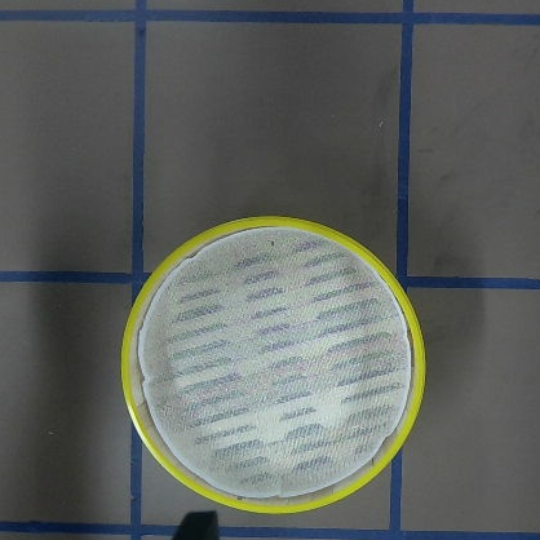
What's the approach distance from the fingertips to the steamer?
0.310 m
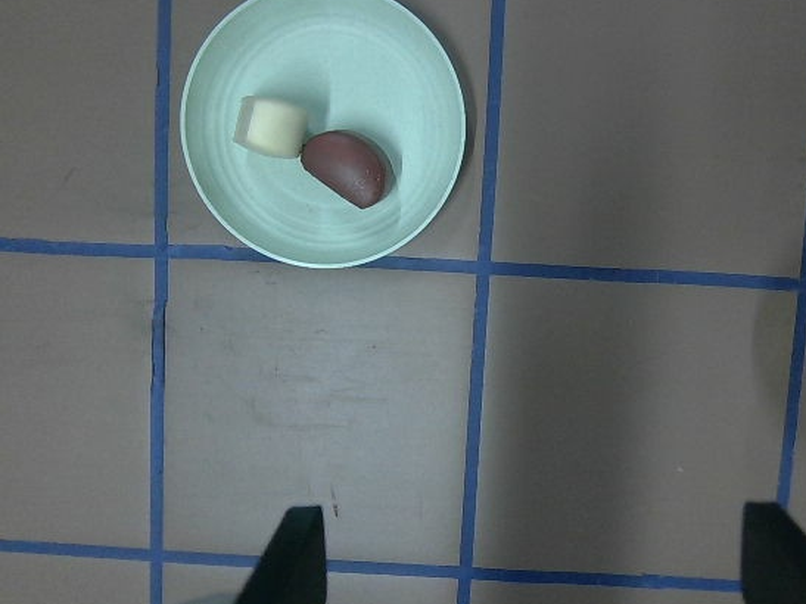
What's the approach distance from the fingertips to the reddish-brown bun at column 347, row 165?
0.315 m
